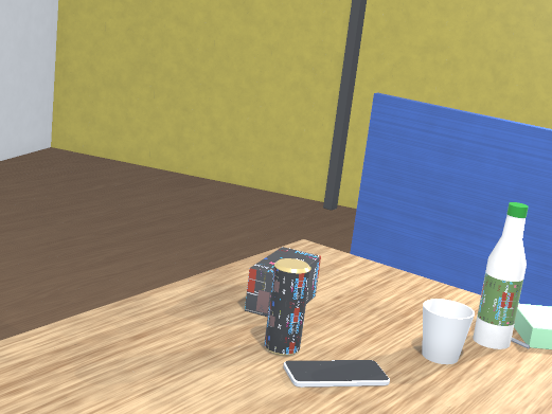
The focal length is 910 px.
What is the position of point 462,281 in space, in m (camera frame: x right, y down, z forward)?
(0.403, 0.160, 1.944)

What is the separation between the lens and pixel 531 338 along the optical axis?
1443 millimetres

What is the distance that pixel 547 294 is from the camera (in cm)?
184.0

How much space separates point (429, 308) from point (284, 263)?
0.820ft

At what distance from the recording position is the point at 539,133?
1.799 m

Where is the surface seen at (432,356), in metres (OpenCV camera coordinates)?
(0.235, 0.224, 1.348)

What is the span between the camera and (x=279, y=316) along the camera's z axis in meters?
1.293

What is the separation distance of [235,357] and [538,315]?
54.0cm

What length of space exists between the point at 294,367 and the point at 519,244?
1.362 ft

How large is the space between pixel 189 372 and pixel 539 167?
92.2cm

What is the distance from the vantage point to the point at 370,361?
1.307 metres

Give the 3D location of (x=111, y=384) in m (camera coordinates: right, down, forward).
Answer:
(-0.210, 0.228, 1.167)

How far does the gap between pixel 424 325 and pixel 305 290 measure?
0.651ft

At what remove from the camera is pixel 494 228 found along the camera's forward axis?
6.180ft

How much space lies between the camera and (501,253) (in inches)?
55.05

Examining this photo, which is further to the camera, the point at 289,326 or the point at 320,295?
the point at 320,295

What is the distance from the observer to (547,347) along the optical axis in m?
1.449

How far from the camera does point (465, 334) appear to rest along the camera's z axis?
1.339 metres

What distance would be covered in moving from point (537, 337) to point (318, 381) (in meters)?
0.425
